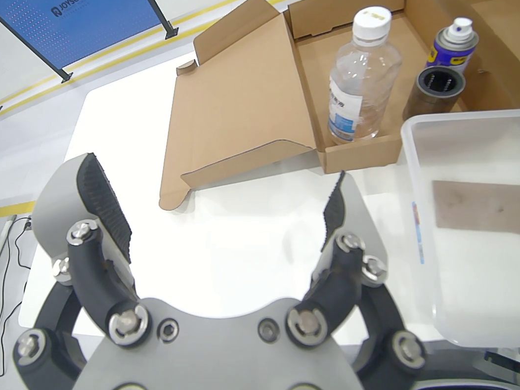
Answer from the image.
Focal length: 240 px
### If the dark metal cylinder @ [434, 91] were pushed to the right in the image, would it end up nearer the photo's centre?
No

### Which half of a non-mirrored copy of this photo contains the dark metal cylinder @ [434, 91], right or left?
Right

